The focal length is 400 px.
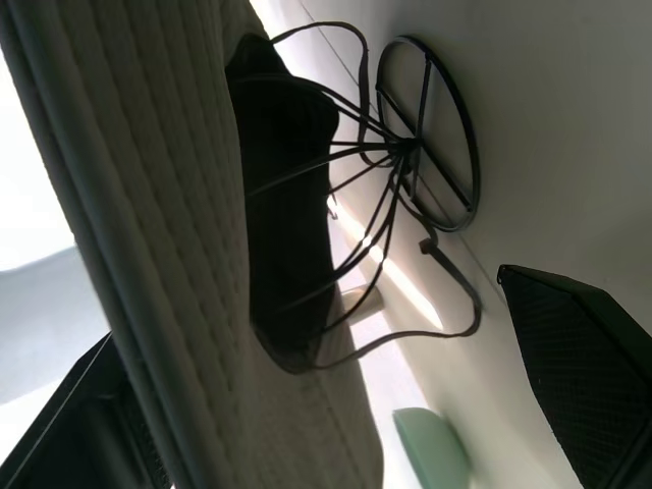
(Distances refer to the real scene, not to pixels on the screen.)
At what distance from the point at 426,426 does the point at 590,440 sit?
47.8cm

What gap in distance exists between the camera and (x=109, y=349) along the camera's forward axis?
6.8 centimetres

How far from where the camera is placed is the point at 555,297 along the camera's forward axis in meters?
0.077

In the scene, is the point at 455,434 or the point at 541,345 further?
the point at 455,434

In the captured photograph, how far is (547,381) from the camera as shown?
81 millimetres

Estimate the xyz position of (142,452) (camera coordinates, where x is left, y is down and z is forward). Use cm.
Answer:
(3.1, 3.5, 6.6)

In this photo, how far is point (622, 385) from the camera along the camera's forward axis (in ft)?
0.201

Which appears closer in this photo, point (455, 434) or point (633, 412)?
point (633, 412)

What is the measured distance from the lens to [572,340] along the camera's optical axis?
73 millimetres

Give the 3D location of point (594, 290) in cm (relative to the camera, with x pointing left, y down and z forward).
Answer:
(-5.0, 0.8, 7.4)

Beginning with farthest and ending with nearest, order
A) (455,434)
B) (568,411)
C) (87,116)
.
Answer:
(455,434) → (568,411) → (87,116)

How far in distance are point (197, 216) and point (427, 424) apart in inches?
20.29

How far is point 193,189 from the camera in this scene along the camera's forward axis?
2.52 inches

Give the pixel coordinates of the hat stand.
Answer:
(405, 145)

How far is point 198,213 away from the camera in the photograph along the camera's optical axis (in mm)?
64

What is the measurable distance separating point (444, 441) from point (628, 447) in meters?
0.482

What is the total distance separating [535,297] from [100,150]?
0.278 feet

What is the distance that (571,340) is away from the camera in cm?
7.3
